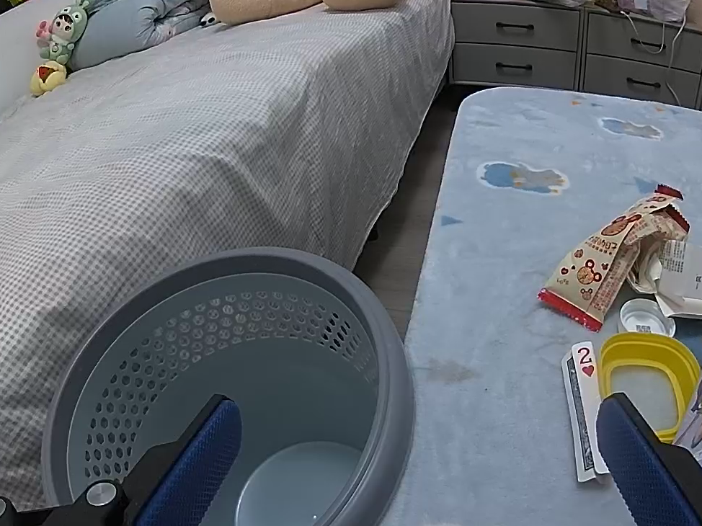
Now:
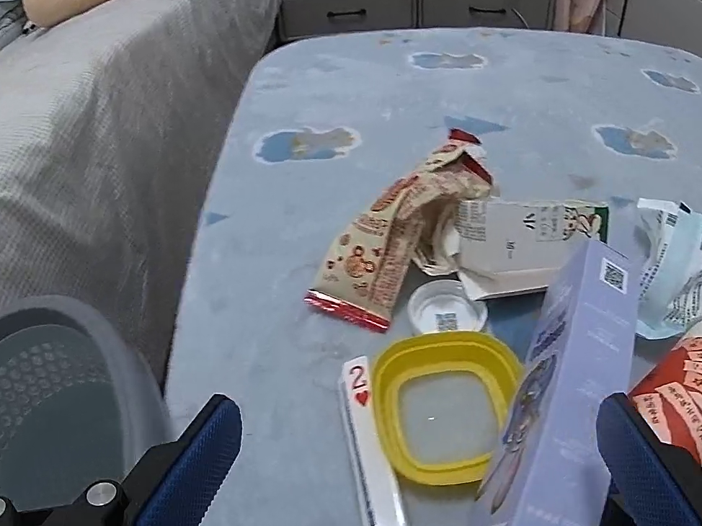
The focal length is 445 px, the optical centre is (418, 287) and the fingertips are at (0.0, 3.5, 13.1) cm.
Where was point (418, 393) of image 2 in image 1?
[621, 379]
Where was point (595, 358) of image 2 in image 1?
out of view
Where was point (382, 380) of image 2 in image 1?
[603, 361]
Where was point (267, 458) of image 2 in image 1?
[498, 411]
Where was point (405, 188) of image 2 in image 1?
[631, 222]
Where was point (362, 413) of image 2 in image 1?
[588, 382]
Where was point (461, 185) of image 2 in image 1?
[668, 228]
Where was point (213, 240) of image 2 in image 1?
[449, 238]
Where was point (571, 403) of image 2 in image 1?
out of view
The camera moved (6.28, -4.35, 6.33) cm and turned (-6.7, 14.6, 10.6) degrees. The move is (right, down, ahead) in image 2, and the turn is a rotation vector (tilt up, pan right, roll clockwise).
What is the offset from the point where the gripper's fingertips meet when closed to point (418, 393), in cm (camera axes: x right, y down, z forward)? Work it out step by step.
Same point in image 1: (621, 379)
Lens distortion: noticeable, but triangulation still works here
Corrected for the turn = (621, 379) rotated by (6.7, -14.6, -10.6) degrees = (502, 295)
Shift in y = 295 - 393 = -98 px
Pixels from centre = 295 - 287 = 8 px
Depth = (focal length * move down - pixels from centre * move ahead) / shift = (445 * (-4.35) - 8 * 6.33) / (-98) = (-1935.75 - 50.64) / (-98) = -1986.39 / (-98) = 20.3 cm
Right of the camera = (x - centre x) * depth / focal length = (418 - 418) * 20.3 / 445 = 0.0 cm
Down from the camera = (y - centre y) * depth / focal length = (393 - 287) * 20.3 / 445 = 4.8 cm
Offset = (right, down, depth) - fingertips = (0.0, 4.8, 20.3) - (0.0, 3.5, 13.1) = (0.0, 1.3, 7.2) cm
Would closing now pinch that exact spot? no
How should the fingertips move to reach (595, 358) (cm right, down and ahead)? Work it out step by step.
Same point in image 1: out of view, so can't triangulate
Depth by eye ≈ 15.8 cm
Right of the camera ≈ 6.7 cm
Down from the camera ≈ 2.7 cm
Offset = (right, down, depth) - fingertips = (6.7, 2.7, 15.8) - (0.0, 3.5, 13.1) = (6.7, -0.8, 2.7) cm
Would closing now pinch that exact spot? no
